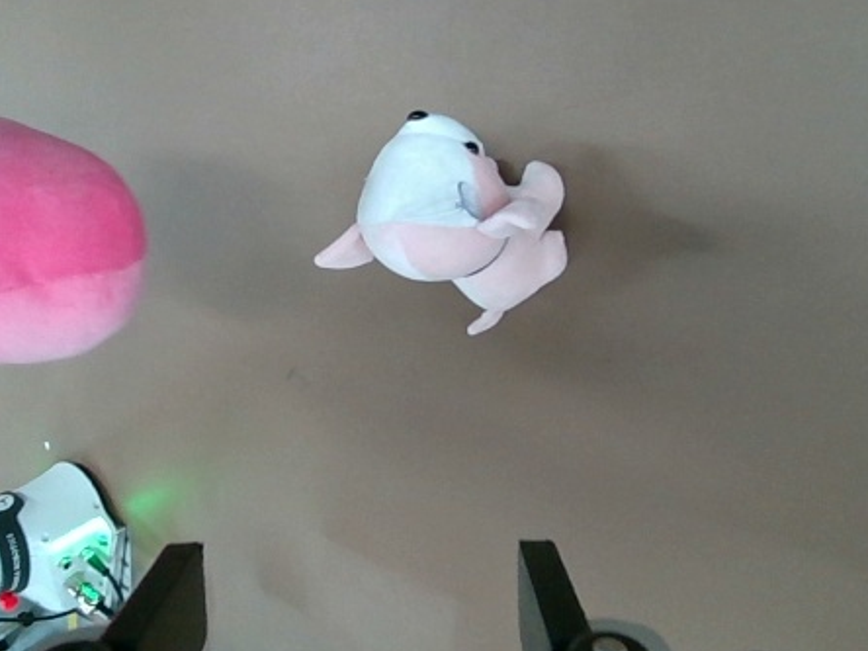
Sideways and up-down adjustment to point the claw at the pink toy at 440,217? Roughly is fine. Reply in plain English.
1 inch to the right and 3 inches up in the tool frame.

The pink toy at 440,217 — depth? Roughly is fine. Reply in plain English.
It's 19 inches away.

